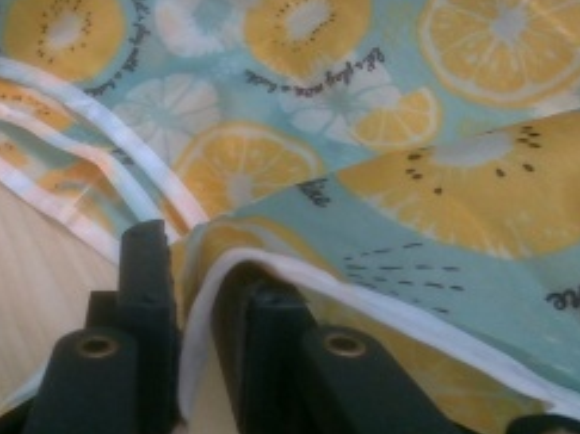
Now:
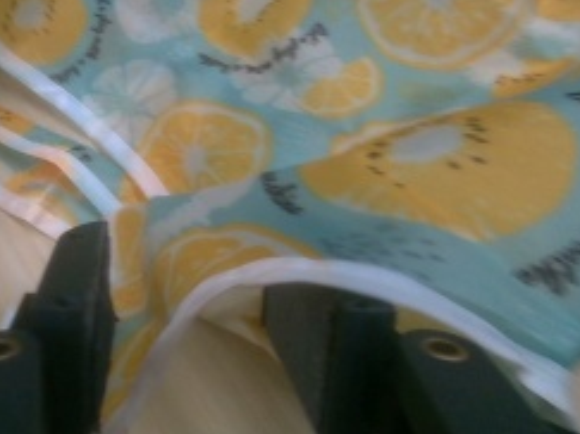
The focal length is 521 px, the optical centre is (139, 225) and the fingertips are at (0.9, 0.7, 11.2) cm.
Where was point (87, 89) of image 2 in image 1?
[121, 99]
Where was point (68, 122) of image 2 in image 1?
[101, 131]
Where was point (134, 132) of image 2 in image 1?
[170, 149]
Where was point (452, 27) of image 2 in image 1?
[519, 63]
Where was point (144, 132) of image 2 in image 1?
[182, 150]
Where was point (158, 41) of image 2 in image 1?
[201, 55]
